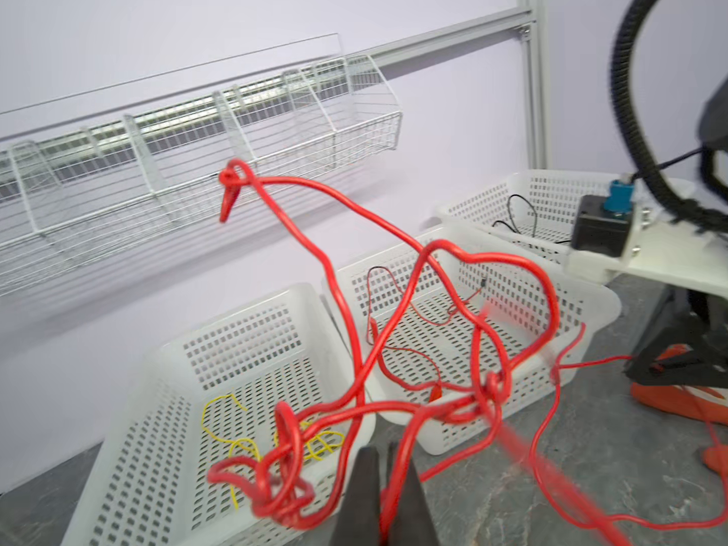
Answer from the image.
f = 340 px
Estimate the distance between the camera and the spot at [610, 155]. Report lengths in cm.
68.9 cm
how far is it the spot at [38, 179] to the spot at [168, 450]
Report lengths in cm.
36.1 cm
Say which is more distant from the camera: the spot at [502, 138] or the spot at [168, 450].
the spot at [502, 138]
